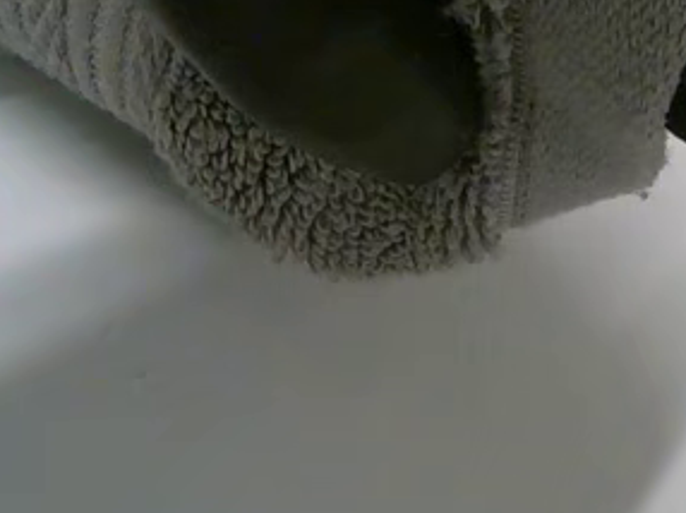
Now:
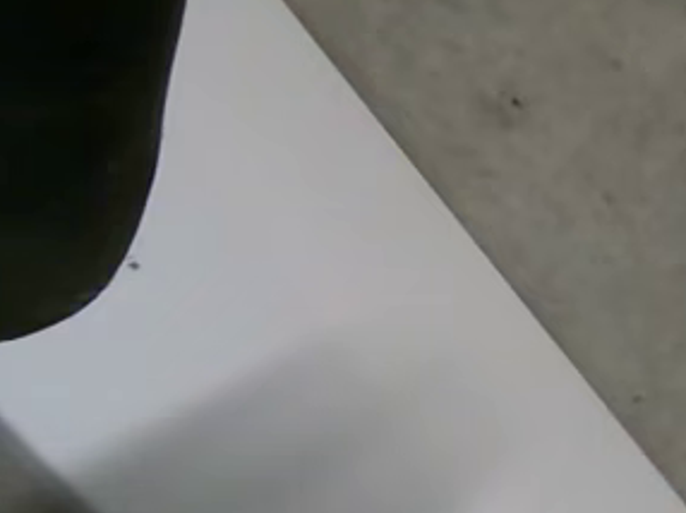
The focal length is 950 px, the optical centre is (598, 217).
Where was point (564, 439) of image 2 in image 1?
out of view
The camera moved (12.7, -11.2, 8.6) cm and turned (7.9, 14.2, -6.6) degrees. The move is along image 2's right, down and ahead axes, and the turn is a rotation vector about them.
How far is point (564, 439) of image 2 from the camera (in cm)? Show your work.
Match in image 1: out of view, so can't triangulate
Depth ≈ 52.5 cm
